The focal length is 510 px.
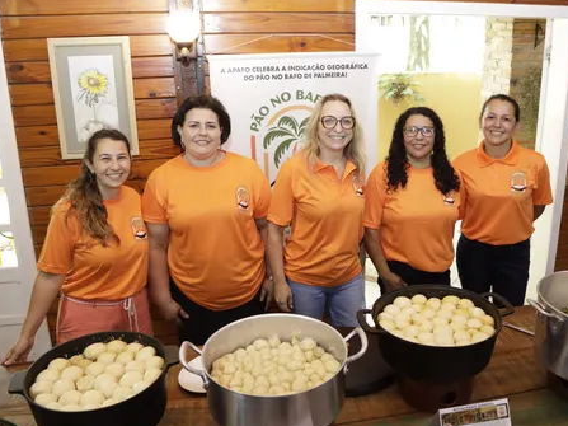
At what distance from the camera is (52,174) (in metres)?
3.15

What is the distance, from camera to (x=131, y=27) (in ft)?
9.86

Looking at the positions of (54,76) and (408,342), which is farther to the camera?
(54,76)

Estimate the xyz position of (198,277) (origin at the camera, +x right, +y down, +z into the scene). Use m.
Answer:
(-0.39, 0.30, 2.37)

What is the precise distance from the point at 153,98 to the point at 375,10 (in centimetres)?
149

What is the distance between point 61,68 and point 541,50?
339cm

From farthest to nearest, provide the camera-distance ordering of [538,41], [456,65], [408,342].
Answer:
[456,65] > [538,41] > [408,342]

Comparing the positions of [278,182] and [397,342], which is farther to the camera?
[278,182]

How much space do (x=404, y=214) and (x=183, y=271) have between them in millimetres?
1073

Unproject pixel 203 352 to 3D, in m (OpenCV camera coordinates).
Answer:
(-0.19, 0.34, 1.25)

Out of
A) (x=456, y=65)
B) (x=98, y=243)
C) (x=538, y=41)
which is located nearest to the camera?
(x=98, y=243)

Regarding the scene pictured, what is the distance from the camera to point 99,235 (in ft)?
6.91

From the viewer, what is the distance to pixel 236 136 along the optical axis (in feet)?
10.1

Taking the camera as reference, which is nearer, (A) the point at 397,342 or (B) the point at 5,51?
(A) the point at 397,342

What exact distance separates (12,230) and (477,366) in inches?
115

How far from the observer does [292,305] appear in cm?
253

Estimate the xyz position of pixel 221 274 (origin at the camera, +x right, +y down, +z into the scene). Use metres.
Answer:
(-0.28, 0.28, 2.35)

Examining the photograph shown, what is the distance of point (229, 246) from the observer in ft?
7.62

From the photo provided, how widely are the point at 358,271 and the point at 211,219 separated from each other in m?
0.77

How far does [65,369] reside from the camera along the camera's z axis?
4.06 feet

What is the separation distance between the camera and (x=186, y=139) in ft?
7.75

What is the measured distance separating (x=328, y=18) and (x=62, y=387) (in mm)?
2660

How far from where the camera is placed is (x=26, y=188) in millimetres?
3151
